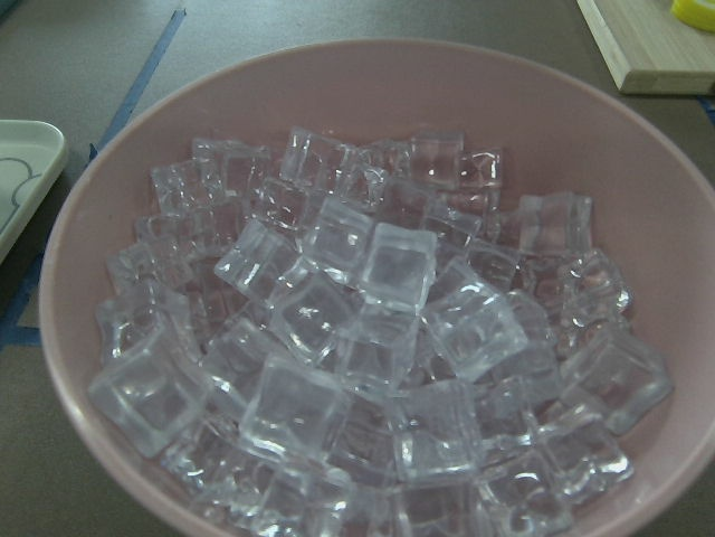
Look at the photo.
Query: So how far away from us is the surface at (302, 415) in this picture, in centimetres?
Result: 14.2
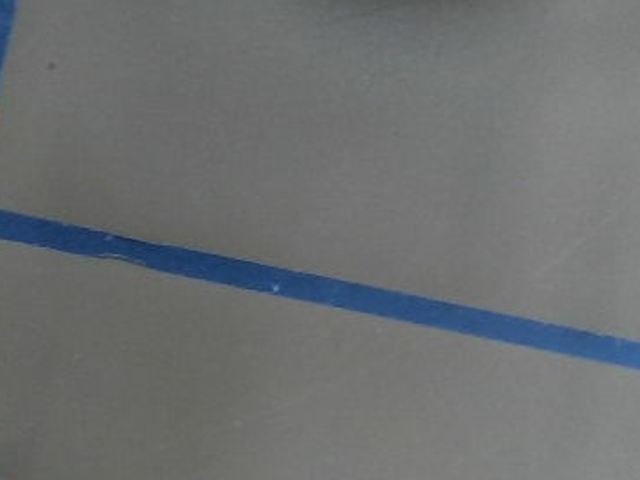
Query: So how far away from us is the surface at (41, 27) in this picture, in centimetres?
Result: 29.4
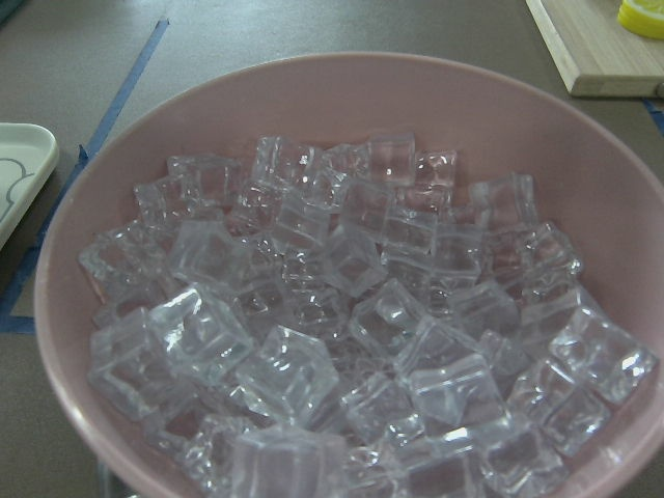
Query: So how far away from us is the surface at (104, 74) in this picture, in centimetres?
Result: 39.1
